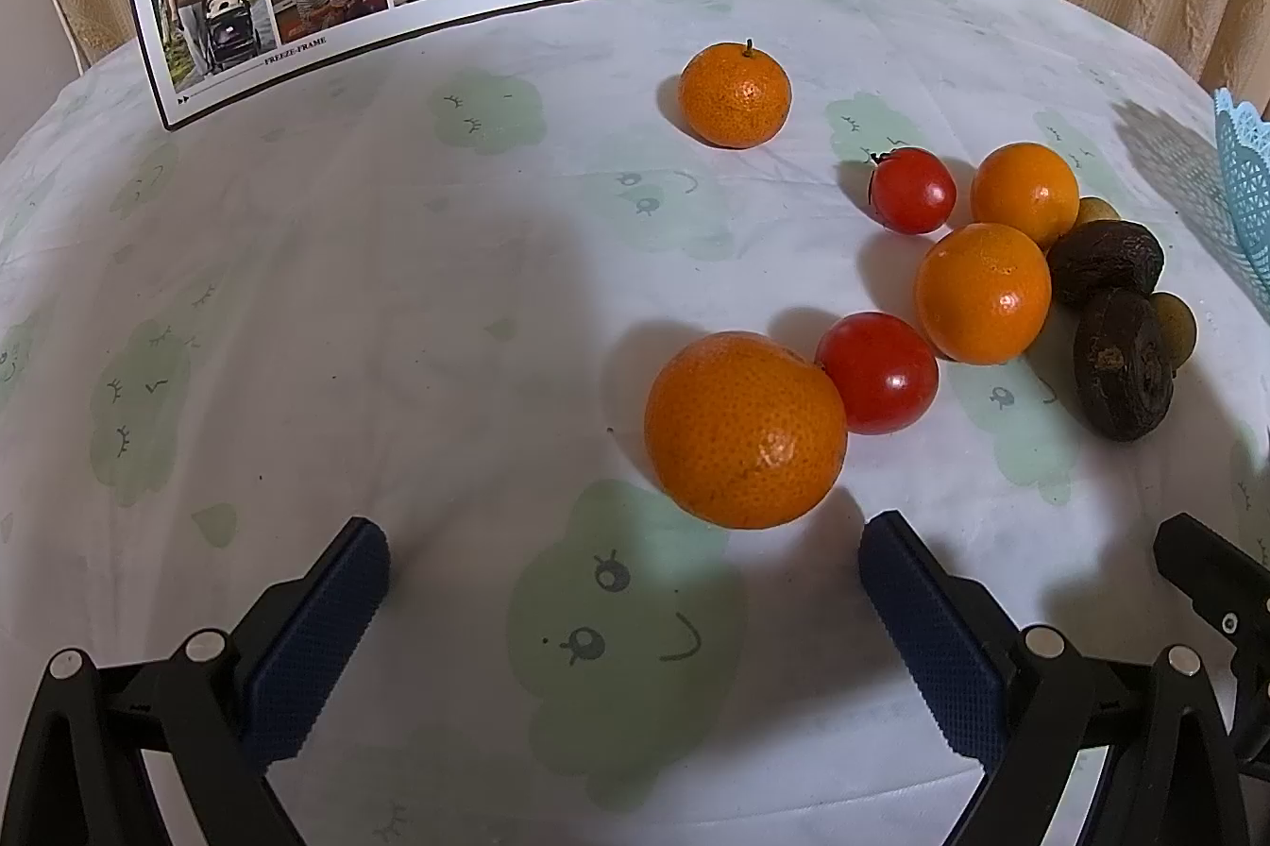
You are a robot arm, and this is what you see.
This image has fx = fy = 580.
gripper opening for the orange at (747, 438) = 0.037 m
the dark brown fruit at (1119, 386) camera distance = 0.109 m
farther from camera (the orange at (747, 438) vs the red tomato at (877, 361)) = the red tomato
